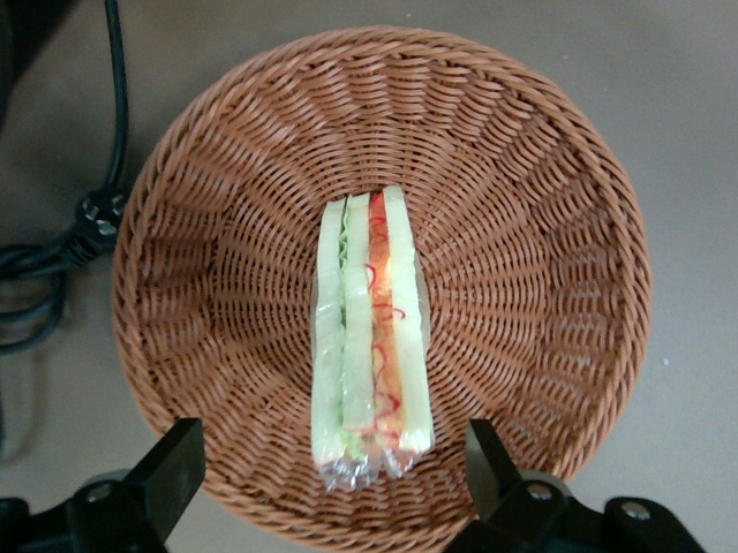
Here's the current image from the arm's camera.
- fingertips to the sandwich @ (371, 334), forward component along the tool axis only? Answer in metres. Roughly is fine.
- That'd be 0.04 metres.
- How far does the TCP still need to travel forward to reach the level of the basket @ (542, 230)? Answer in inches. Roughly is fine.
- Looks like 5 inches.
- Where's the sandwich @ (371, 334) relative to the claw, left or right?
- I'm going with right.
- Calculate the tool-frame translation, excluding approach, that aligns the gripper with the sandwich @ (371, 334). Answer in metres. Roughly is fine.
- You'd move 0.01 metres right and 0.02 metres up.
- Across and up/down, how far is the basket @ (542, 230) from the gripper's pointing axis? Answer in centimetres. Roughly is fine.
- The gripper should go 12 centimetres right and 6 centimetres up.
